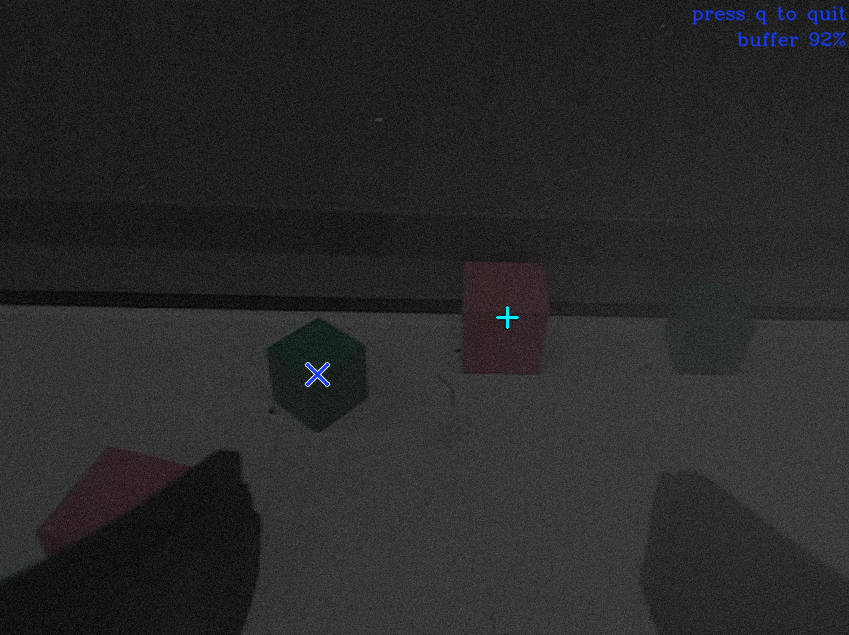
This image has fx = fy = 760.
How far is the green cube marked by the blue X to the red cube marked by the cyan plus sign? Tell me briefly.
Estimated: 0.136 metres.
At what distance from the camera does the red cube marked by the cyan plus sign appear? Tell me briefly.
Around 0.528 metres.
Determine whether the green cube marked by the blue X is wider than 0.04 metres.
Yes
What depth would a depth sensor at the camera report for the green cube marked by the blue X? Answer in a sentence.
The green cube marked by the blue X sits about 0.485 metres away.
